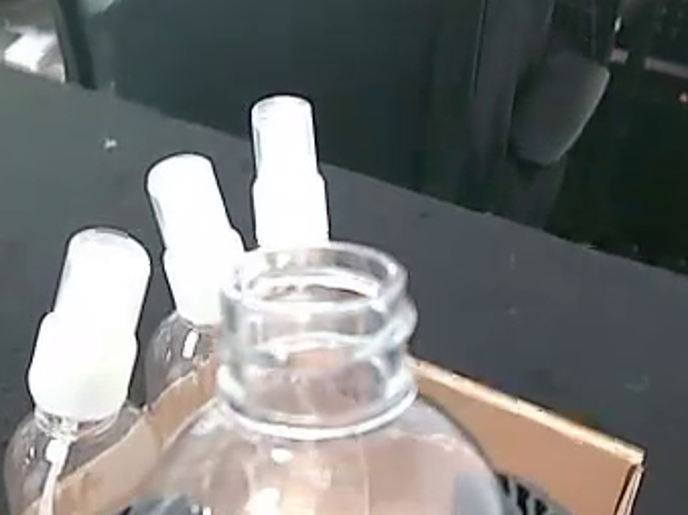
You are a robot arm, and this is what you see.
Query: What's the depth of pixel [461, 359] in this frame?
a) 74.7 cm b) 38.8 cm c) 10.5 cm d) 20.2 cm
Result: b
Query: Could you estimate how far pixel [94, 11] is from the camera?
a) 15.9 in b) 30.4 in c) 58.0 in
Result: b
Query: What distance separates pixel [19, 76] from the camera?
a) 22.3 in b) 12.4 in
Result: a
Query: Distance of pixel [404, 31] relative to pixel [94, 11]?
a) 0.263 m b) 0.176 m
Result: a
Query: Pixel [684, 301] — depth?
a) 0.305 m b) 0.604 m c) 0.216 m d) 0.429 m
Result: d
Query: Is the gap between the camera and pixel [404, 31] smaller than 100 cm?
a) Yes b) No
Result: a
